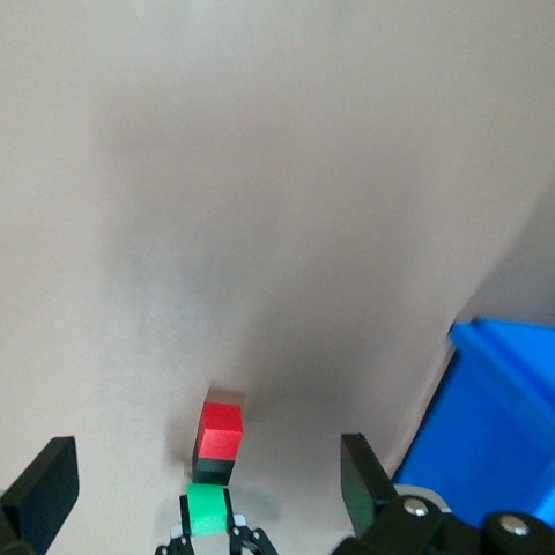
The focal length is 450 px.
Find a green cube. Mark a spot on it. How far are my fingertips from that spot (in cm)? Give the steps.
Where the fingertips would meet: at (209, 442), depth ≈ 16.4 cm
Green cube: at (206, 500), depth ≈ 43.3 cm
Ahead = object depth - fingertip depth = 43.3 - 16.4 = 26.9 cm
Right of the fingertips ≈ -2.1 cm
Down from the fingertips ≈ 15.5 cm
Distance = √(ahead² + right² + down²) = √(26.9² + (-2.1)² + 15.5²) = 31.1 cm
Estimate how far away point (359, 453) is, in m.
0.131
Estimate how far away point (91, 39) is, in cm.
28.8
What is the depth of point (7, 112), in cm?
30.4
